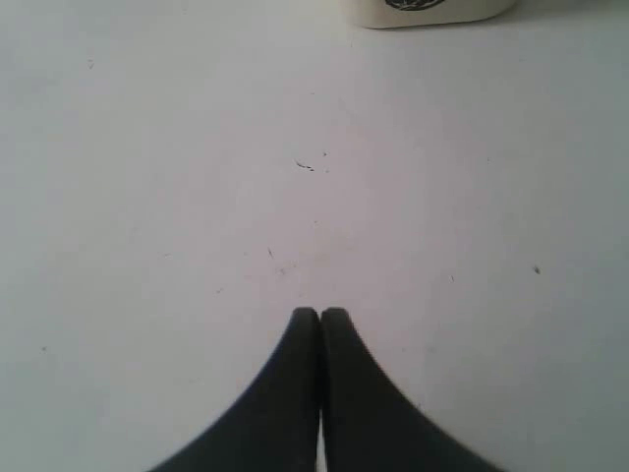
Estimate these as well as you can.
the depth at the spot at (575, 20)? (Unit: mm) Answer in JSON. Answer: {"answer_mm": 376}
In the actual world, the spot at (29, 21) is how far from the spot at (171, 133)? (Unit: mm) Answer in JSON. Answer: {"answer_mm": 292}
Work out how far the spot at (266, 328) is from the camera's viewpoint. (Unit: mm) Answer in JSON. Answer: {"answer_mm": 238}
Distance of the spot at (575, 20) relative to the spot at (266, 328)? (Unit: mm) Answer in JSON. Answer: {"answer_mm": 334}
